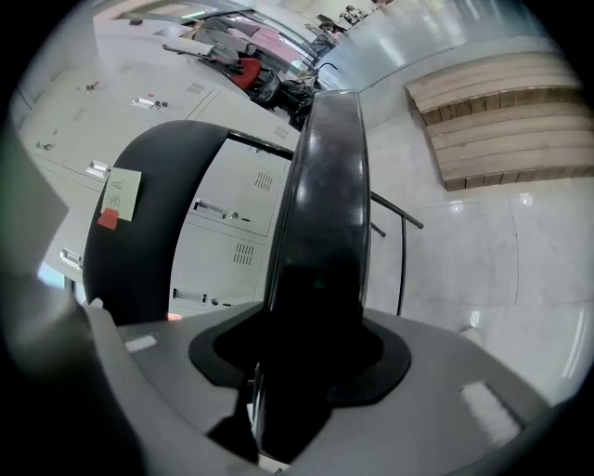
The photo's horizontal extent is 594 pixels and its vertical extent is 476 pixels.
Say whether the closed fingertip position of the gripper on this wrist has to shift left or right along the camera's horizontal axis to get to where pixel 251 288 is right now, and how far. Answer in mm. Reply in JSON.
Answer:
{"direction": "left", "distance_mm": 160}

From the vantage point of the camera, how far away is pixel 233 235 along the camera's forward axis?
43.8 cm

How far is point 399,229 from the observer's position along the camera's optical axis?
57.6cm

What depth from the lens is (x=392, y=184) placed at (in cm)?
65.7

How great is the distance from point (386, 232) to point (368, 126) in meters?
0.879

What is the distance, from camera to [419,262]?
470 mm

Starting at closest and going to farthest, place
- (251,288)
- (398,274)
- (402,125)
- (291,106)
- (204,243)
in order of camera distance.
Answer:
(204,243), (251,288), (398,274), (402,125), (291,106)

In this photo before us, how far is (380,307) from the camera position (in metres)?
0.549

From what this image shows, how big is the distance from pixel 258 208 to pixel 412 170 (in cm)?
78.4

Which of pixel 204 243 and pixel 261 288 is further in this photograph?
pixel 261 288

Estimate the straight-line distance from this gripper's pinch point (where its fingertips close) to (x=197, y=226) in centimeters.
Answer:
40.9

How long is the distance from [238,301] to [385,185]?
0.907 metres

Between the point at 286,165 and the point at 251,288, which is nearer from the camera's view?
the point at 251,288

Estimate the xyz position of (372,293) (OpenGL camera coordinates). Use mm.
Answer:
(362, -285, -601)

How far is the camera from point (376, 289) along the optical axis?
23.26 inches

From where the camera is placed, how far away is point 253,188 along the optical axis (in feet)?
1.602

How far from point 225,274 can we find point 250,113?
2.174 feet

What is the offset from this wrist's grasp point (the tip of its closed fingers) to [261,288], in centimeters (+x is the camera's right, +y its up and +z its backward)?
(-12.9, -14.5, -37.8)

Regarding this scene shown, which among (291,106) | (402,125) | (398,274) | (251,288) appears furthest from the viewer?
(291,106)

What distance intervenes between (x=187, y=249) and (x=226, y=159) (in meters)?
0.331

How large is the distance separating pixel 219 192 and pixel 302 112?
1.164 meters

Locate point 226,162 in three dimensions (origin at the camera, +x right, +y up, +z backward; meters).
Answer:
(-0.252, 0.257, -0.429)

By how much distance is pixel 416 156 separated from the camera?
0.555 m

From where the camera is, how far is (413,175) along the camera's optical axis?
0.561m

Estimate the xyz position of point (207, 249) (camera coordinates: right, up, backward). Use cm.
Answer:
(-28.1, -4.6, -38.6)

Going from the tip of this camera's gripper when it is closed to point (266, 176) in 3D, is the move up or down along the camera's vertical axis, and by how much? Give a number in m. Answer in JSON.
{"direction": "up", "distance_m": 0.286}

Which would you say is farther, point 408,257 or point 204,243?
point 408,257
